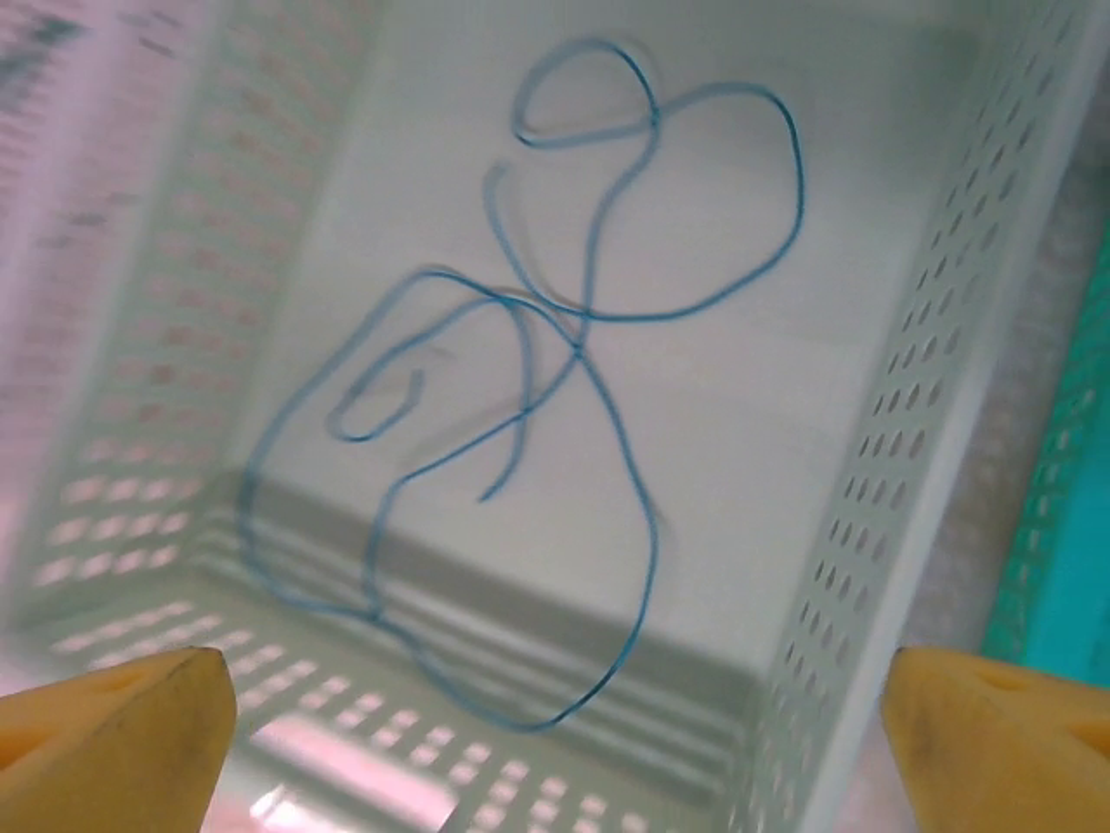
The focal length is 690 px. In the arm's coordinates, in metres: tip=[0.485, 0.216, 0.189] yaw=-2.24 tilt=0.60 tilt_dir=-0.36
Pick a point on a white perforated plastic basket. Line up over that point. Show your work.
White perforated plastic basket: at (226, 172)
Where the gripper would land: (648, 567)
Error right in the image ≈ -0.141 m
Error up in the image ≈ 0.142 m
Image right, in the arm's axes = (cos(yaw), sin(yaw)) = (cos(-2.24), sin(-2.24)) = (-0.620, -0.784)
Image up, in the arm's axes = (-sin(yaw), cos(yaw)) = (0.784, -0.620)
Move = error right · image right + error up · image up = -0.141 · (-0.620, -0.784) + 0.142 · (0.784, -0.620) = (0.199, 0.023) m
Target = tip + move = (0.485, 0.216) + (0.199, 0.023) = (0.684, 0.239) m
Distance to move = √(0.199² + 0.023²) = 0.200 m
Lined up to begin with (within 0.02 m)? 0.200 ≥ 0.02, so no
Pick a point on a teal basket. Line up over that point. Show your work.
Teal basket: at (1050, 623)
Where the gripper would land: (648, 567)
Error right in the image ≈ 0.092 m
Error up in the image ≈ -0.001 m
Image right, in the arm's axes = (cos(yaw), sin(yaw)) = (cos(-2.24), sin(-2.24)) = (-0.620, -0.784)
Image up, in the arm's axes = (-sin(yaw), cos(yaw)) = (0.784, -0.620)
Move = error right · image right + error up · image up = 0.092 · (-0.620, -0.784) + (-0.001) · (0.784, -0.620) = (-0.058, -0.072) m
Target = tip + move = (0.485, 0.216) + (-0.058, -0.072) = (0.427, 0.144) m
Distance to move = √((-0.058)² + (-0.072)²) = 0.092 m
Lined up to begin with (within 0.02 m)? 0.092 ≥ 0.02, so no
